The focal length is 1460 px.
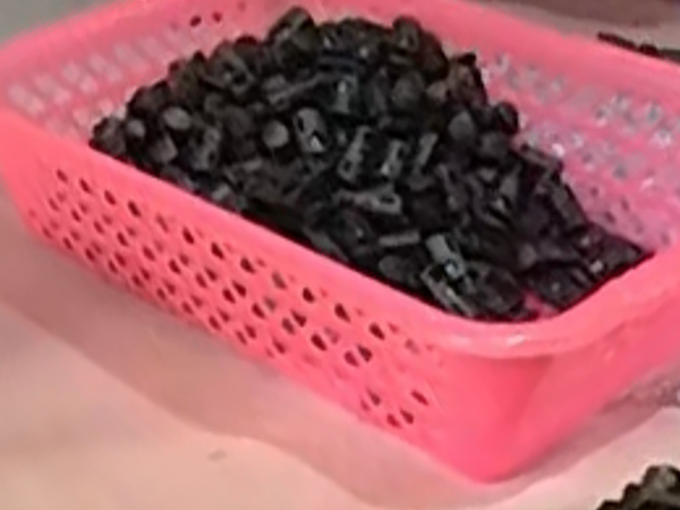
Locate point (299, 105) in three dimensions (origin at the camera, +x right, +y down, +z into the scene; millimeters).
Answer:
(-16, -60, 590)

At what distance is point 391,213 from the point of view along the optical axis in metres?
0.574

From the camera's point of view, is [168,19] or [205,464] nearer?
[205,464]

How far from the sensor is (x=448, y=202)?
585 millimetres

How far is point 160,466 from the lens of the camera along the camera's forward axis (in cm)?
47.9

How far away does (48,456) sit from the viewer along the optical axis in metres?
0.488

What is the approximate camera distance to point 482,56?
2.090 feet

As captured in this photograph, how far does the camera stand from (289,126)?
58.9 centimetres

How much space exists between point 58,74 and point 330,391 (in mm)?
190

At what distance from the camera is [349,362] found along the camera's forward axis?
1.602ft

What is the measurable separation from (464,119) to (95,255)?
163 mm

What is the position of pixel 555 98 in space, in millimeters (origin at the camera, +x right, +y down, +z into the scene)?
(92, -67, 630)

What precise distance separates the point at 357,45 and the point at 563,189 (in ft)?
0.349

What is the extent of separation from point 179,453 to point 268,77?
0.194 metres

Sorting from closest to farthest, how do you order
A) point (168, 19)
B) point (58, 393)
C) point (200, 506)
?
point (200, 506) < point (58, 393) < point (168, 19)

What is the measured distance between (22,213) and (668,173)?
26.6 centimetres

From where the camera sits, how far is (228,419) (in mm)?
497

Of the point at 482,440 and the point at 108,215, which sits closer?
the point at 482,440

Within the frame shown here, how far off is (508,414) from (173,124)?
220mm

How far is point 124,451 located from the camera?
0.491 meters

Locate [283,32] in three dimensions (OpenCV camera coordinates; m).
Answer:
(-0.024, -0.095, 0.626)

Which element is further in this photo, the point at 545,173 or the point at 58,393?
the point at 545,173

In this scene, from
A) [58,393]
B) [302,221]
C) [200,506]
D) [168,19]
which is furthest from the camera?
[168,19]
